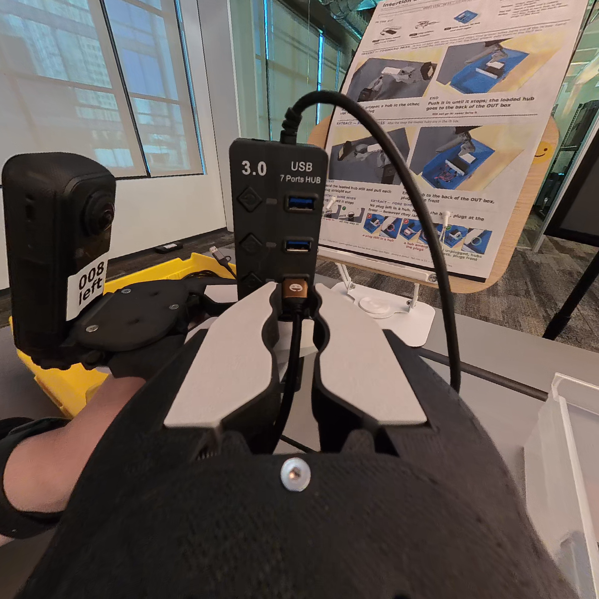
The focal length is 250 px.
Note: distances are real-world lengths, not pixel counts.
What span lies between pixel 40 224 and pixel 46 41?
10.245 feet

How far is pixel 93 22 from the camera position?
6.691ft

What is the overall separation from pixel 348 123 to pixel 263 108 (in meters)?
4.26

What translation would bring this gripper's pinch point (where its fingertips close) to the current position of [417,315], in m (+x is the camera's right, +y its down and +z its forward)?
(0.243, 0.039, 0.369)

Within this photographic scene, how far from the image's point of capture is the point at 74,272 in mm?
126

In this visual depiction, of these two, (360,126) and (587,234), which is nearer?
(360,126)

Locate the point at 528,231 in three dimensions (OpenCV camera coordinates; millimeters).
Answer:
(3509, -1034, 3848)

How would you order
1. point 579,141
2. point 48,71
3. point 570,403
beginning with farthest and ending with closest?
point 579,141
point 48,71
point 570,403

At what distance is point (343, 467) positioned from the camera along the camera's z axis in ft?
0.17

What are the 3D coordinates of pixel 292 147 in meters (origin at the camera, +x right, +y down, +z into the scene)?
(-0.003, -0.068, 0.112)

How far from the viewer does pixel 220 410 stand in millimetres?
66

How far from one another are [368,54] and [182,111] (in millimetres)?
3241

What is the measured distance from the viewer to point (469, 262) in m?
0.34

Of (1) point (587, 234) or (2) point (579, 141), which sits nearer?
(1) point (587, 234)

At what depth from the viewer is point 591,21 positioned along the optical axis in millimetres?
3149

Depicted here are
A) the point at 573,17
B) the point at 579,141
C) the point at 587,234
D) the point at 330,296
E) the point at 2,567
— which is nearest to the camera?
the point at 330,296

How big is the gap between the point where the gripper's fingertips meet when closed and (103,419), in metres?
0.14

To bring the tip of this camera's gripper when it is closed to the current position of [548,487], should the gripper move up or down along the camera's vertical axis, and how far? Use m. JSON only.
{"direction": "down", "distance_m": 0.162}

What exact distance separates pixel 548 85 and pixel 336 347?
17.30 inches

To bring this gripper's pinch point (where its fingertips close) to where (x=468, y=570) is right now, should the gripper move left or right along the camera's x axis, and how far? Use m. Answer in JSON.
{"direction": "right", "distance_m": 0.027}

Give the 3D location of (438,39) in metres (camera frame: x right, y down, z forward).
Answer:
(0.202, -0.379, 0.367)

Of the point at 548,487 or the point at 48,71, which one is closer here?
the point at 548,487

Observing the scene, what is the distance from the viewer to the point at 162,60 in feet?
8.22

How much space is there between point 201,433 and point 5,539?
19.5cm

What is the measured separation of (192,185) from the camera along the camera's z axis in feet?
9.98

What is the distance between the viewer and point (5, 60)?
173.6 cm

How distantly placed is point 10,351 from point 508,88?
2.673 ft
